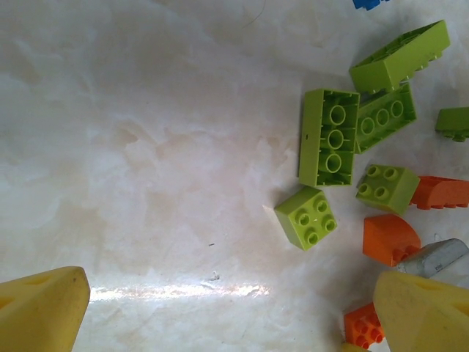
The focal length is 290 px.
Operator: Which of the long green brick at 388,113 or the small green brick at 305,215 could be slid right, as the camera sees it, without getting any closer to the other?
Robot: The long green brick
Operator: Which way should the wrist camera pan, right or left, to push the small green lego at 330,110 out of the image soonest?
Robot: Left
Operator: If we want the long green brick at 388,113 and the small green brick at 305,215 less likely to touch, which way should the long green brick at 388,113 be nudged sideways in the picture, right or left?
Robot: Right
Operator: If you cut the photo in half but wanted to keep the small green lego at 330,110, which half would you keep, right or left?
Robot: Right
